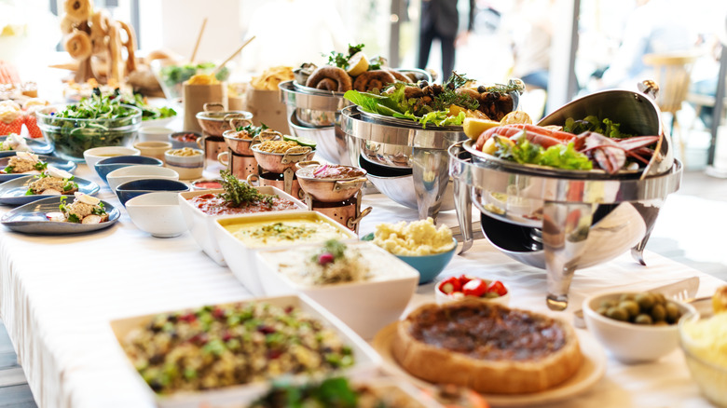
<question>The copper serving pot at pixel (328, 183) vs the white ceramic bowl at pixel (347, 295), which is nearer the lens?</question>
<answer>the white ceramic bowl</answer>
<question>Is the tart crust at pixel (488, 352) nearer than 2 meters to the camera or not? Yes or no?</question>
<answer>yes</answer>
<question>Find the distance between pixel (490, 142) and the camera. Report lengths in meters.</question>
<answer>around 1.836 meters</answer>
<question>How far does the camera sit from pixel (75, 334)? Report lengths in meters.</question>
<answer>around 1.608 meters</answer>
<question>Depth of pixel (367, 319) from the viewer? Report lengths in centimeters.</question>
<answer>around 161.8 centimeters</answer>
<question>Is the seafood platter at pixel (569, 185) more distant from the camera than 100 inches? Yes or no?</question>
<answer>no</answer>
